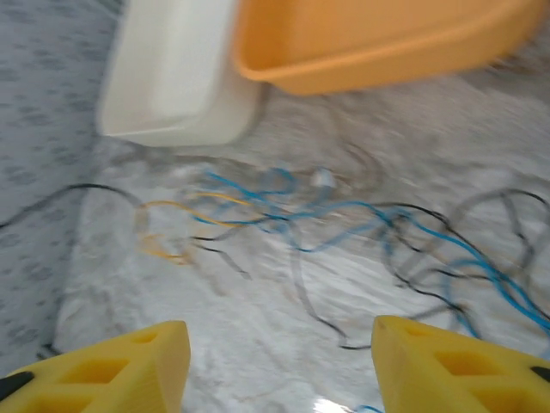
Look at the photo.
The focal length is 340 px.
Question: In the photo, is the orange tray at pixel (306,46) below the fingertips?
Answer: no

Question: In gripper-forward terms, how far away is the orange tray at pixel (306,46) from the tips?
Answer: ~31.7 cm

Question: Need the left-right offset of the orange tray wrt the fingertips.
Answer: 3.2 cm right

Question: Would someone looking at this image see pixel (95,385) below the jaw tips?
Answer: yes

